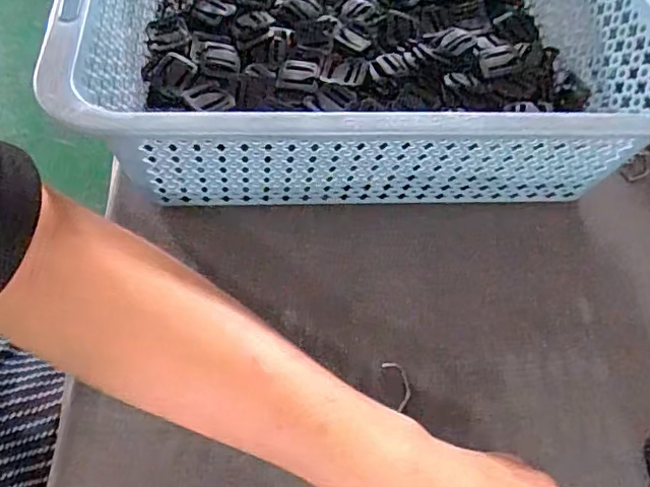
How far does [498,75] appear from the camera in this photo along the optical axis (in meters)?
0.448

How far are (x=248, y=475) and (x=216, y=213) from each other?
0.174 meters

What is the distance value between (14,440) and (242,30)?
1.126ft

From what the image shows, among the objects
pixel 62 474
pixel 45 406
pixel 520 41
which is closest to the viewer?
pixel 62 474

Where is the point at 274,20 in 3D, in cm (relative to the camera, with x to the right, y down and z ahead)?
(-4.1, -18.2, 45.9)

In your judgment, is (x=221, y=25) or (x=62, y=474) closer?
(x=62, y=474)

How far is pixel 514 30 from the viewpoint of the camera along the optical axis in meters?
0.472

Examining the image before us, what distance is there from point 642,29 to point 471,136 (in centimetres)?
16.4

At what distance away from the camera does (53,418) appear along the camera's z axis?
0.407 metres

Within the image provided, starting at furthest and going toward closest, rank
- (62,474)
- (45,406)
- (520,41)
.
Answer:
(520,41) → (45,406) → (62,474)

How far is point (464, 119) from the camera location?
0.310m

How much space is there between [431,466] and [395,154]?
178 millimetres

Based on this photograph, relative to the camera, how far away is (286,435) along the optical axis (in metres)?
0.246

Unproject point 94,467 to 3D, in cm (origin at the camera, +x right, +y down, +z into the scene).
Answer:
(-12.5, 12.0, 31.5)

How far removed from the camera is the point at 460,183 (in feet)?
1.279

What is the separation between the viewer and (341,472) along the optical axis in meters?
0.240

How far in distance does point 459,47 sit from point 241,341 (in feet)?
1.064

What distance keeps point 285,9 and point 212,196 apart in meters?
0.185

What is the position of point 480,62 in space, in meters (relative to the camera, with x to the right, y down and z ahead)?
(0.122, -0.143, 0.452)

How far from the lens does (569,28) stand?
0.452m

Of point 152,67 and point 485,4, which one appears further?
point 485,4

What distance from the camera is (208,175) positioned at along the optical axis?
355mm
